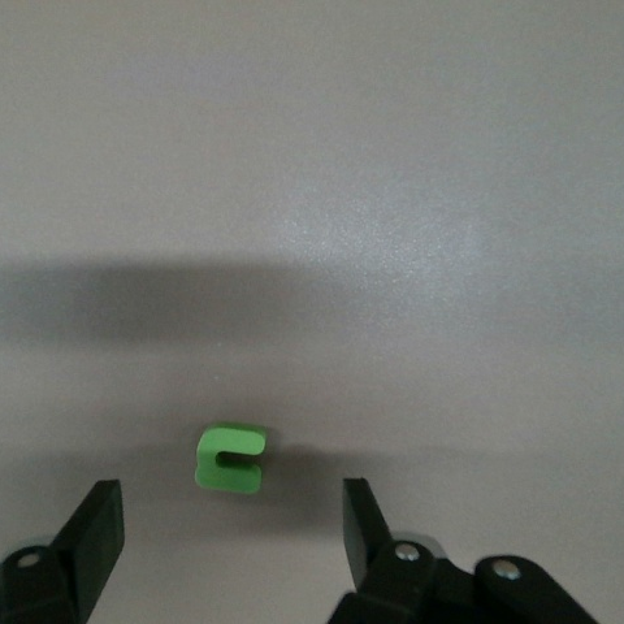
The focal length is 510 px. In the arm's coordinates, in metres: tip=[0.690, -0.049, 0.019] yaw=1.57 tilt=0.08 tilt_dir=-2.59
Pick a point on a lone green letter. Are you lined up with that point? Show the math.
Lone green letter: pixel (211, 460)
Going straight down, the gripper lands at: (235, 482)
Offset right in the image ≈ -0.009 m
Offset up in the image ≈ 0.008 m
Image right, in the arm's axes = (cos(yaw), sin(yaw)) = (cos(1.57), sin(1.57)) = (0.001, 1.000)
Image up, in the arm's axes = (-sin(yaw), cos(yaw)) = (-1.000, 0.001)
Move = offset right × image right + offset up × image up = -0.009 × (0.001, 1.000) + 0.008 × (-1.000, 0.001) = (-0.008, -0.009) m
Goal = tip + move = (0.690, -0.049) + (-0.008, -0.009) = (0.682, -0.058) m
Distance to move = √((-0.008)² + (-0.009)²) = 0.012 m
Lined up (within 0.02 m)? 0.012 < 0.02, so yes
